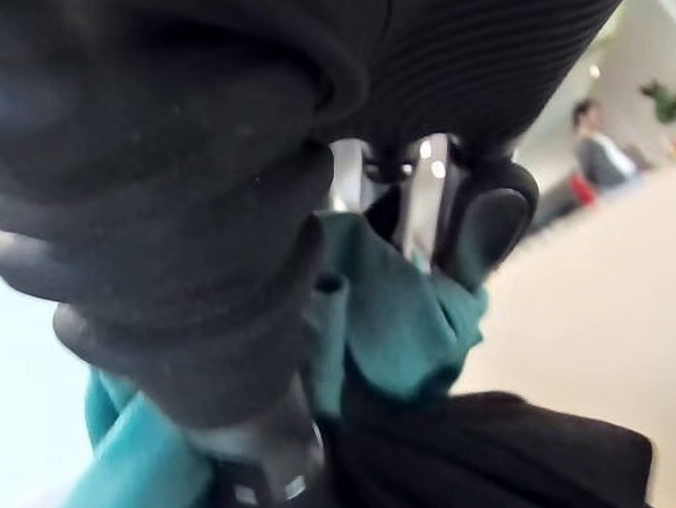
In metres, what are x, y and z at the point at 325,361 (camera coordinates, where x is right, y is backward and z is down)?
(-0.003, -0.083, 0.022)

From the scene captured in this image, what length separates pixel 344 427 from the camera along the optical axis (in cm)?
8.6

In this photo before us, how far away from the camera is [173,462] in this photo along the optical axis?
0.069 metres

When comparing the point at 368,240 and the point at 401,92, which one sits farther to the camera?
the point at 368,240

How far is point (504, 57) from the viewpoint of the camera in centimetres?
6.5

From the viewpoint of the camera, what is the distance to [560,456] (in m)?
0.083

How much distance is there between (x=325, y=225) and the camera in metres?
0.097

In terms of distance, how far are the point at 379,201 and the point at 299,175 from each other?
0.186ft

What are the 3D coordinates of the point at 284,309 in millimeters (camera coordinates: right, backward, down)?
(-8, -60, 8)

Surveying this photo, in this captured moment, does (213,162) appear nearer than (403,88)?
Yes

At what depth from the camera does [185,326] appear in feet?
0.184

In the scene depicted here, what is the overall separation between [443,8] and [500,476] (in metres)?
0.085

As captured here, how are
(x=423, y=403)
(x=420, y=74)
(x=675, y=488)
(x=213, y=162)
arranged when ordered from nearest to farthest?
(x=213, y=162), (x=420, y=74), (x=423, y=403), (x=675, y=488)

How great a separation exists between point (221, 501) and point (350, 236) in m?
0.061

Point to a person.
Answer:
[598, 147]

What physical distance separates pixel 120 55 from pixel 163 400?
0.047 metres

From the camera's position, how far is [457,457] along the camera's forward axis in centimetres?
8.4

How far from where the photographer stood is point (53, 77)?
0.039 metres
